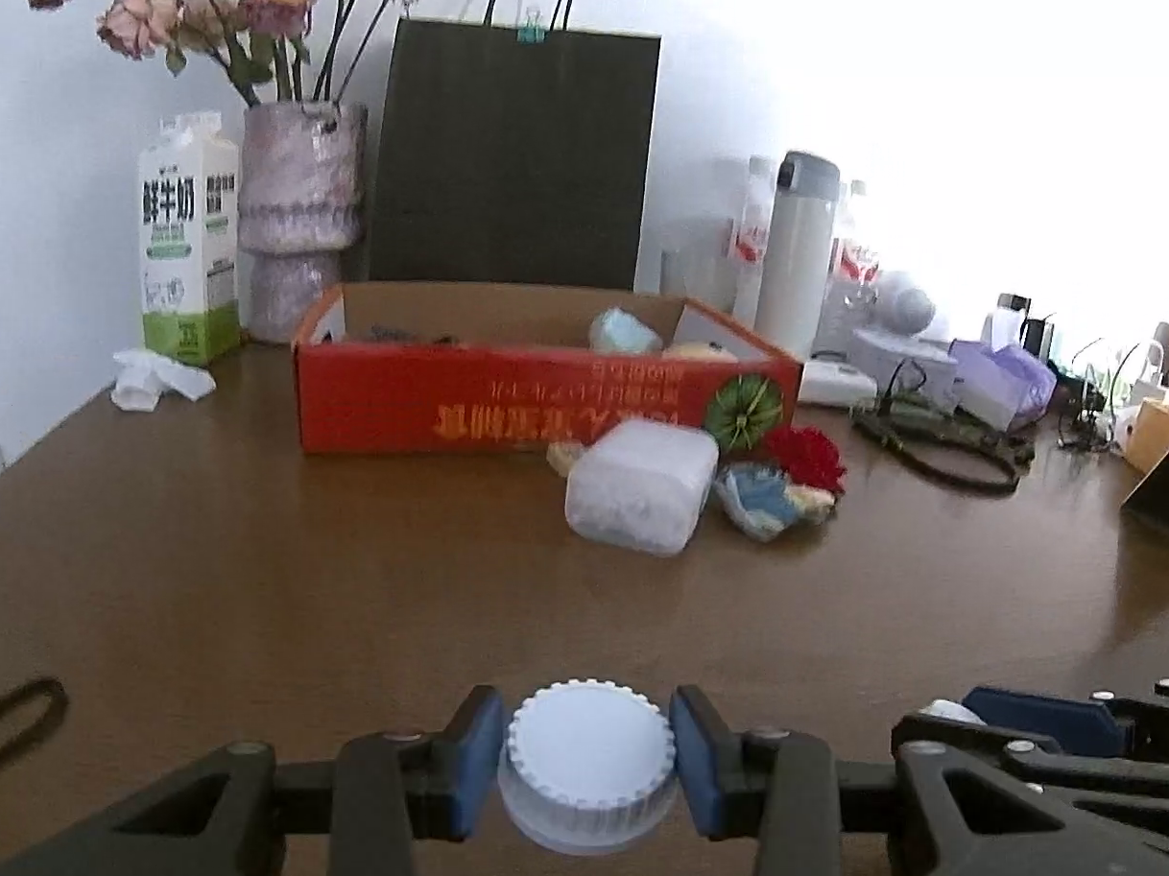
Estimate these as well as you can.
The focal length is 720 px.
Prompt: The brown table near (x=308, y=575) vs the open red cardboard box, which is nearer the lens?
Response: The brown table.

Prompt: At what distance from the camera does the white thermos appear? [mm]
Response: 635 millimetres.

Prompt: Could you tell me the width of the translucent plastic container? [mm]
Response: 69 millimetres.

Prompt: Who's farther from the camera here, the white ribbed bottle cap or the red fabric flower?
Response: The red fabric flower.

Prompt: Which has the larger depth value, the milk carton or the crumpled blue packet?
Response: The milk carton.

